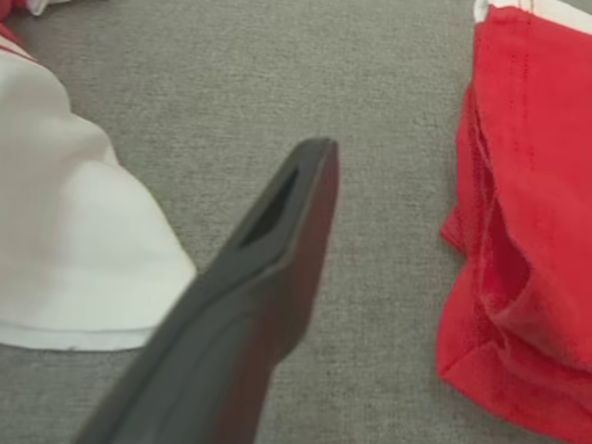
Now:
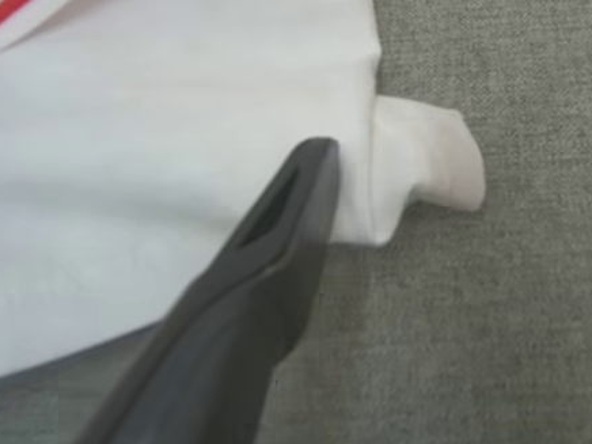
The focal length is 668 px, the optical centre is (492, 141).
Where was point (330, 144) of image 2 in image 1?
on the gripper
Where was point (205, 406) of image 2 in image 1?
on the gripper
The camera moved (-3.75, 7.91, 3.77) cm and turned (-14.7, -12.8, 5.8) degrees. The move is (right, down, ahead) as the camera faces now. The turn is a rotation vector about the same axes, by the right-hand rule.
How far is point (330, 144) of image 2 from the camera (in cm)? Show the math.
Match in image 1: it moves with the camera, so can't triangulate
Depth ≈ 10.7 cm
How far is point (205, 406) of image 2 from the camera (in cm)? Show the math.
Match in image 1: it moves with the camera, so can't triangulate
Depth ≈ 6.7 cm
